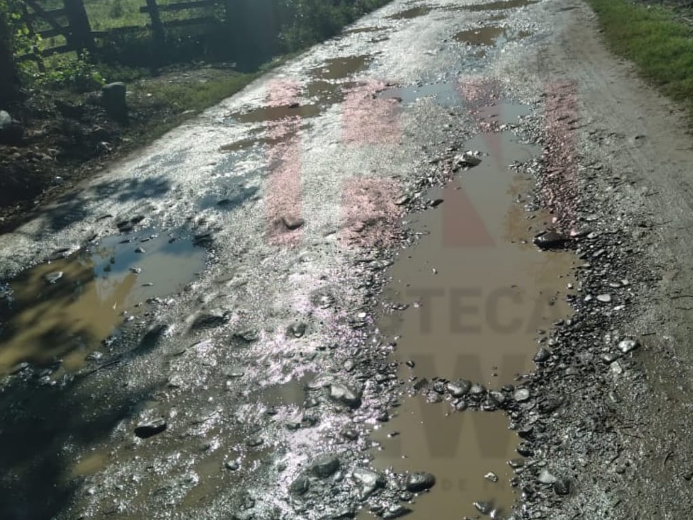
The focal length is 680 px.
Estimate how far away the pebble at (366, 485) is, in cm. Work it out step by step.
Edges: (352, 478), (385, 479)
Physical size ≈ 16.4 cm
Size in pixels = √((385 - 352)² + (479 - 478)²) = 33 px
Depth = focal length · physical size / size in pixels = 680 · 16.4 / 33 = 337.9 cm
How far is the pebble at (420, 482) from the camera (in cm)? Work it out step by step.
Edges: (405, 485), (435, 478)
Physical size ≈ 15.4 cm
Size in pixels = √((435 - 405)² + (485 - 478)²) = 31 px
Depth = focal length · physical size / size in pixels = 680 · 15.4 / 31 = 337.8 cm
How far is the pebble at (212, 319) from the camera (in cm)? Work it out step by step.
Edges: (191, 321), (229, 316)
Physical size ≈ 26.9 cm
Size in pixels = √((229 - 191)² + (321 - 316)²) = 38 px
Depth = focal length · physical size / size in pixels = 680 · 26.9 / 38 = 481.4 cm
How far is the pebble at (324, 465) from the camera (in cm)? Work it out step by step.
Edges: (310, 466), (340, 466)
Physical size ≈ 15.6 cm
Size in pixels = 340 - 310 = 30 px
Depth = focal length · physical size / size in pixels = 680 · 15.6 / 30 = 353.6 cm
